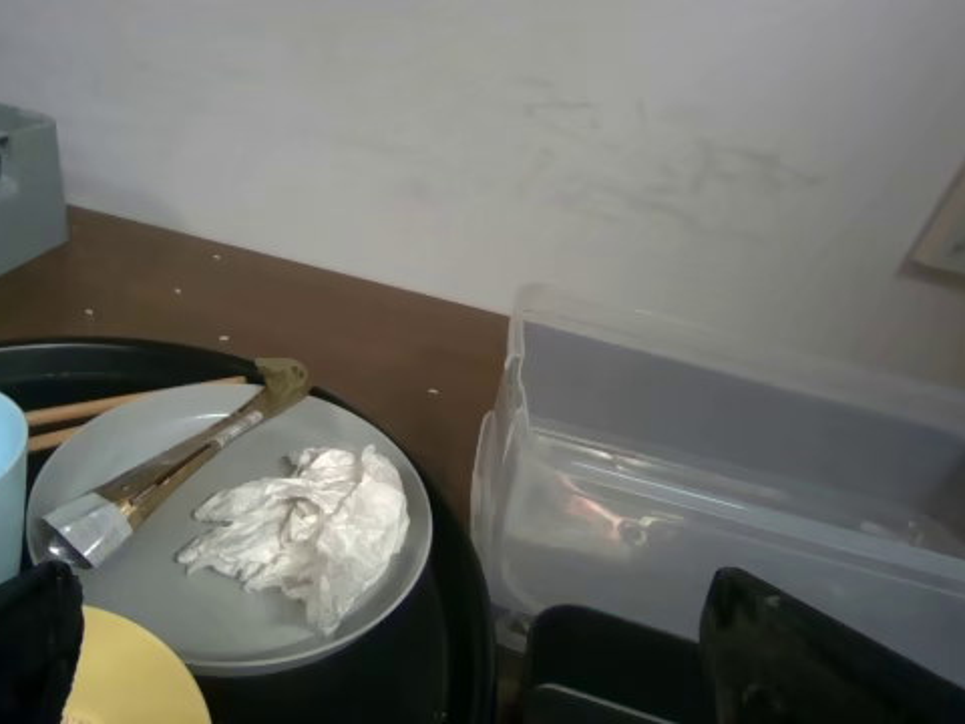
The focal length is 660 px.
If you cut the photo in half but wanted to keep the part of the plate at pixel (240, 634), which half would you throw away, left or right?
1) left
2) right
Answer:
2) right
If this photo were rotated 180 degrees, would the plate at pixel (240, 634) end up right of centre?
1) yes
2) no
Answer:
1) yes
